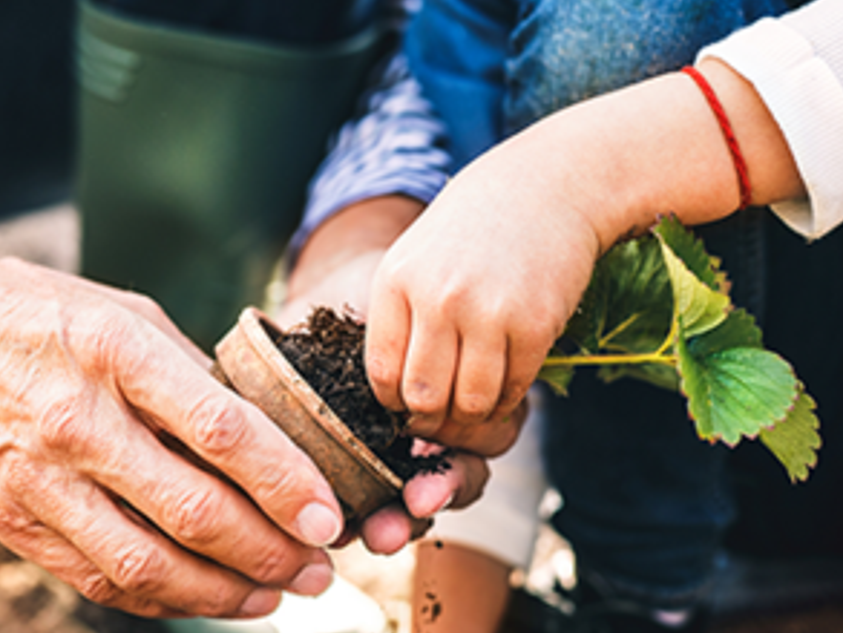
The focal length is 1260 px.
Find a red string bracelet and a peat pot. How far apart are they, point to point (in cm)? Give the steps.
Red string bracelet: at (726, 133), depth ≈ 34.3 cm
Peat pot: at (303, 415), depth ≈ 35.9 cm
Gap in the image plane ≈ 13.8 cm
Depth gap = 35.9 - 34.3 = 1.6 cm
Straight-line distance = √(gap in the image plane² + depth gap²) = √(13.8² + 1.6²) = 13.9 cm
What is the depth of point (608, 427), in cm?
49.7
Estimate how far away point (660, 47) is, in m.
0.386
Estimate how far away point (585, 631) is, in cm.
50.8
